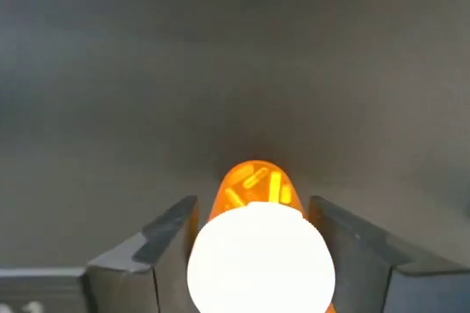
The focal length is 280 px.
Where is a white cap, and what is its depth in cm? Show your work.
Pixel: (261, 269)
Endpoints: (190, 257), (331, 257)
Size in pixels = 331 - 190 = 141 px
True size ≈ 4.4 cm
Distance from the camera = focal length * true size / size in pixels = 280 * 4.4 / 141 = 8.7 cm
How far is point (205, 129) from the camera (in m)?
0.143
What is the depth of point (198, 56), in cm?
13.3
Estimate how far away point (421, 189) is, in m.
0.145
